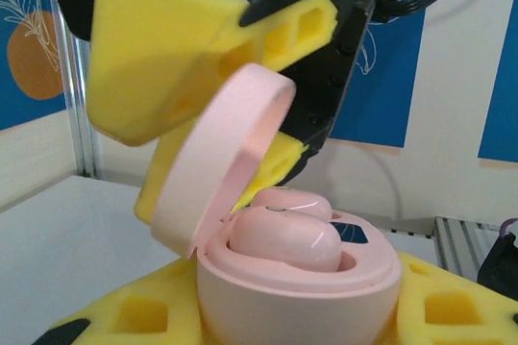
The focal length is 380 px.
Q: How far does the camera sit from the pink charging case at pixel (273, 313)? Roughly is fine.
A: 6 cm.
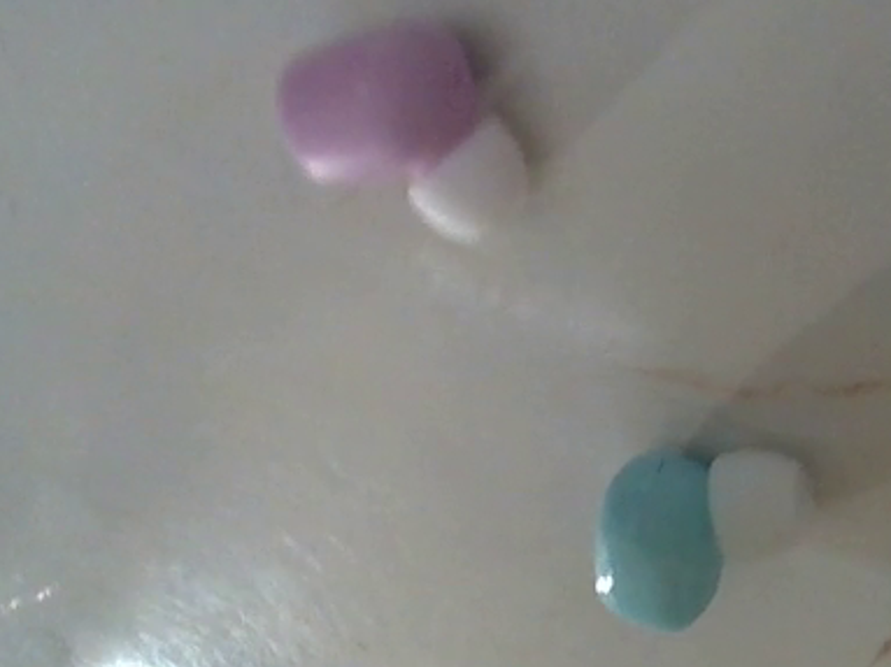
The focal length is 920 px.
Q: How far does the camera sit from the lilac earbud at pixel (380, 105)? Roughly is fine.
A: 9 cm.
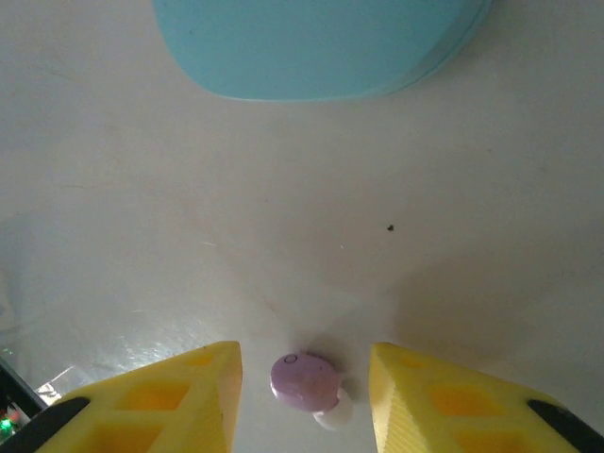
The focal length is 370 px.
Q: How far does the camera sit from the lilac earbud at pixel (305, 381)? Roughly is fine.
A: 11 cm.
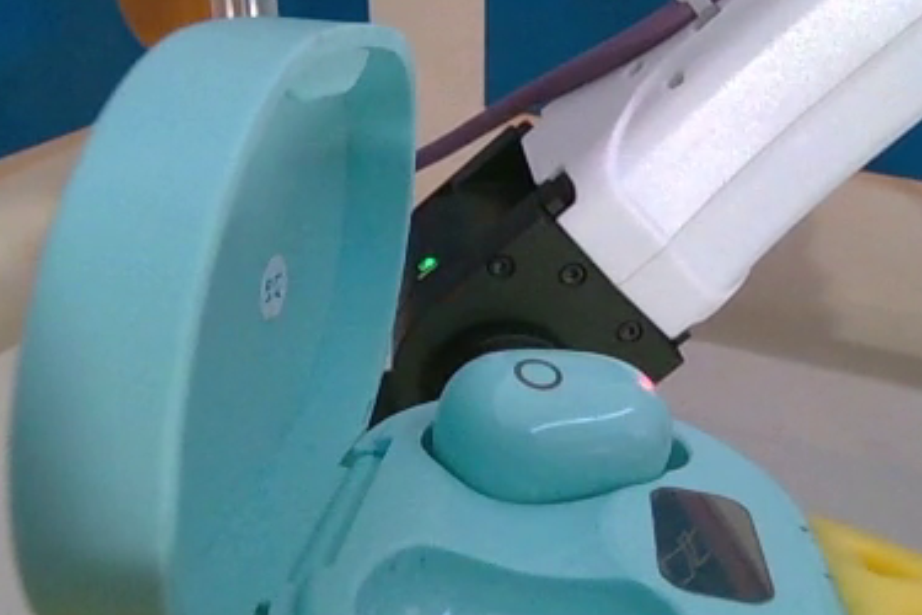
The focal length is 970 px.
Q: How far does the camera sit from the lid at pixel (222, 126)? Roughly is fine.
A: 6 cm.
